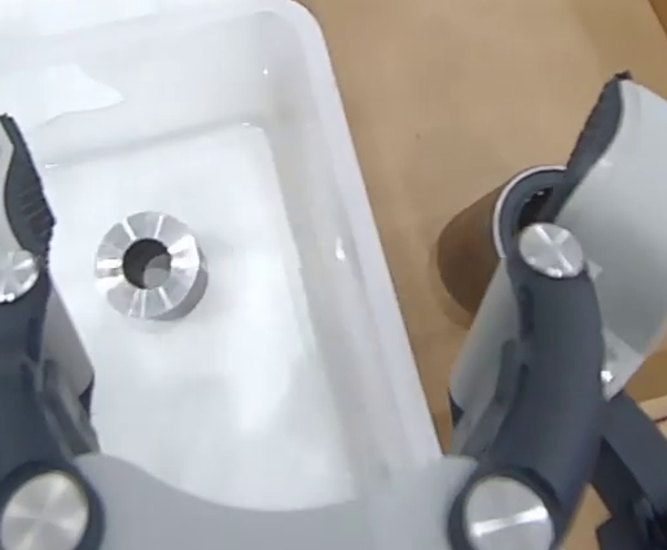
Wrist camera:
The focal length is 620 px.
distance from the surface at 215,548 to the surface at 315,405 is roughly twenty-two centimetres
The surface at 352,282 has a depth from the camera of twenty-one centimetres.
As the crow flies, the surface at 128,347 to the surface at 47,69 is thirteen centimetres.
From the viewpoint of this photo, the surface at 93,56 is twenty centimetres away.
The surface at 163,372 appears at a camera distance of twenty-eight centimetres.
